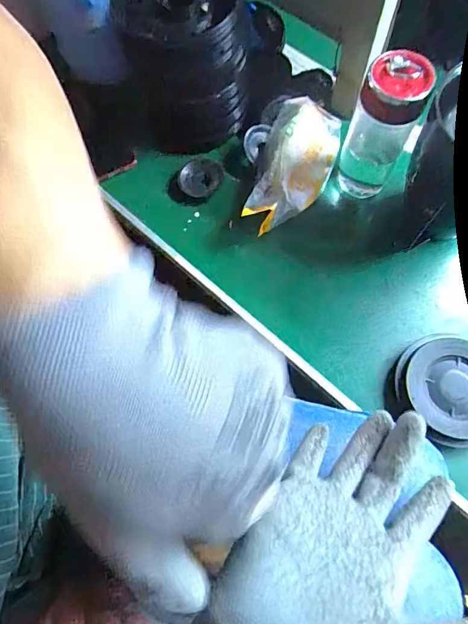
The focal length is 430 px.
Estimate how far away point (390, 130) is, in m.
0.489
